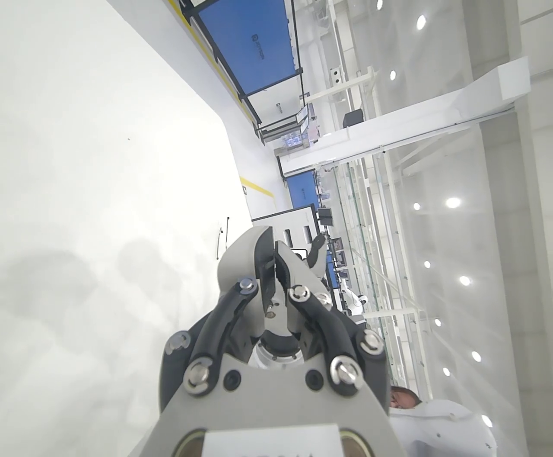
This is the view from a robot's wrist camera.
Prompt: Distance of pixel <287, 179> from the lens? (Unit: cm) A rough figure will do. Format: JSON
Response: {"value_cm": 435}

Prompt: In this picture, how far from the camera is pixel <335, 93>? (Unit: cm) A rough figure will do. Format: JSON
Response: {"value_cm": 383}

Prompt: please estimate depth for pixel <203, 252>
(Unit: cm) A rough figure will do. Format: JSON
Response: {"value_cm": 40}

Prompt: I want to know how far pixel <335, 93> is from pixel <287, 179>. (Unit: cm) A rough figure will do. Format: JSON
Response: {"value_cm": 187}

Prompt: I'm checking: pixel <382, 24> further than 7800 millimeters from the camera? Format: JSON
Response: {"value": false}

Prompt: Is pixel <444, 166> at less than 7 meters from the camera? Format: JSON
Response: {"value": true}

